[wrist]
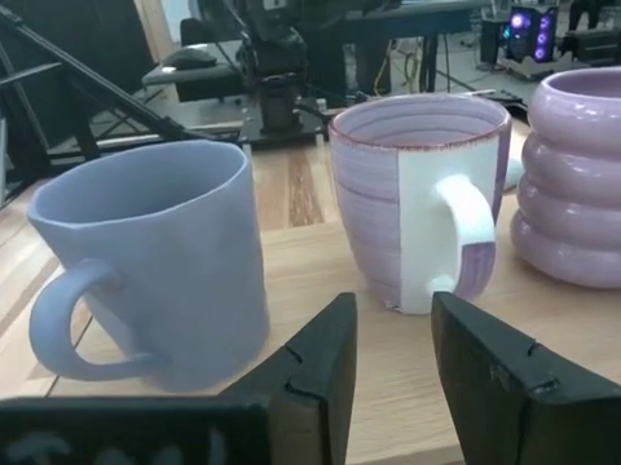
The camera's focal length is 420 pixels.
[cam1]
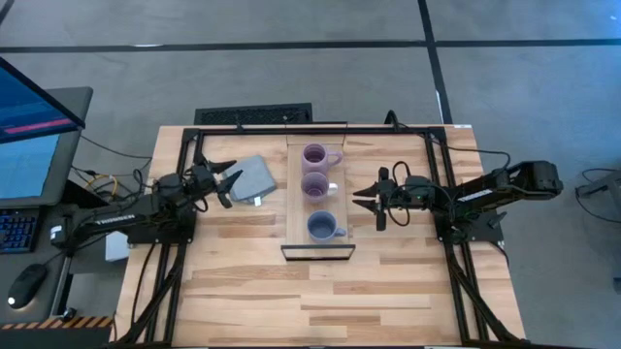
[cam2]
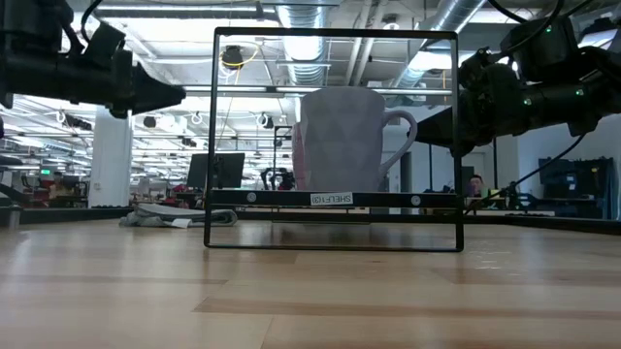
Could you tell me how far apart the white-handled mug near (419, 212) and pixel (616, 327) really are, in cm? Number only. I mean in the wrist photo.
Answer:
12.5
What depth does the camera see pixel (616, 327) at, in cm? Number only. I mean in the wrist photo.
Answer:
19.7
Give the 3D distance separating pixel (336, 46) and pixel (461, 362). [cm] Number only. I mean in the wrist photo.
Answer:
90.0
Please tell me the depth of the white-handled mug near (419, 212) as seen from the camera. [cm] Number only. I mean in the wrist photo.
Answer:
17.5
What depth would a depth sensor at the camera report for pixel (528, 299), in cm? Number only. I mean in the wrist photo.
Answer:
22.4
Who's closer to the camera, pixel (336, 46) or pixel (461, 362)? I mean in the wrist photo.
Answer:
pixel (461, 362)
